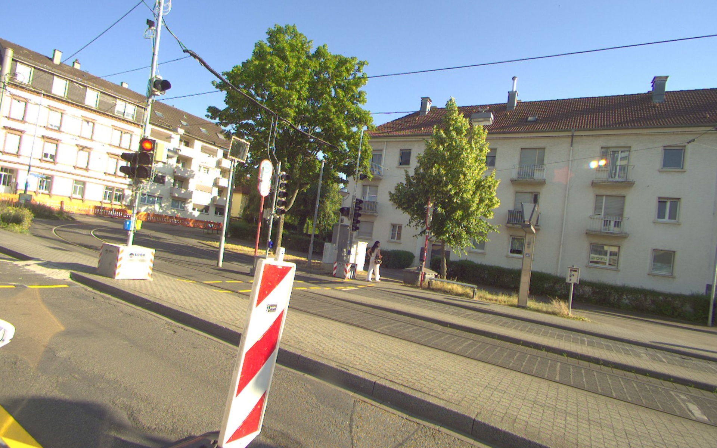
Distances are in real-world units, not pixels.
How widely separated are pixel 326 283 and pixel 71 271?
757 cm

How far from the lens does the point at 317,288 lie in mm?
11292

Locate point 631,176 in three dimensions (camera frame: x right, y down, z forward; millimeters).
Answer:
(15996, -3297, 21749)

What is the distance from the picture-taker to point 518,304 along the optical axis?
13.5 m

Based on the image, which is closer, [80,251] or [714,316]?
[80,251]

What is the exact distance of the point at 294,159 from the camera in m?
20.3

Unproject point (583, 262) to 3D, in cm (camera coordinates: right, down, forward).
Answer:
(1374, 169, 2265)

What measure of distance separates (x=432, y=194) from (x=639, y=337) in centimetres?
778

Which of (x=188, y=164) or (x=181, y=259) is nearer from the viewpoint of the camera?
(x=181, y=259)

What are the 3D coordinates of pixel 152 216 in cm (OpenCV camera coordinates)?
(-2365, -189, 4206)

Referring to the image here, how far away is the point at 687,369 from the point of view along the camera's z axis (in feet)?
23.0

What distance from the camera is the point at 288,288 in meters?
10.4

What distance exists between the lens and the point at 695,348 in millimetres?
9670

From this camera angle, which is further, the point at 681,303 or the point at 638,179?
the point at 638,179

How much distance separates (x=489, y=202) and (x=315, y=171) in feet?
28.7

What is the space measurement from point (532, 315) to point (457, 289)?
3334 mm

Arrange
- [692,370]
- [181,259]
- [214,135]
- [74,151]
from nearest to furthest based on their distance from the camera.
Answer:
[692,370] → [181,259] → [74,151] → [214,135]

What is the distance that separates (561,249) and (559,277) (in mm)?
4273

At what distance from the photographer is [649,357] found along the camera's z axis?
823 cm

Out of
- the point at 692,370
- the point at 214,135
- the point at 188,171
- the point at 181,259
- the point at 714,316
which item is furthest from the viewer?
the point at 214,135

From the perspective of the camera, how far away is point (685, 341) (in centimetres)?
1148

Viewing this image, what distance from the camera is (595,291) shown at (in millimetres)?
18817

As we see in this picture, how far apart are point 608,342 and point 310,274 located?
33.5ft
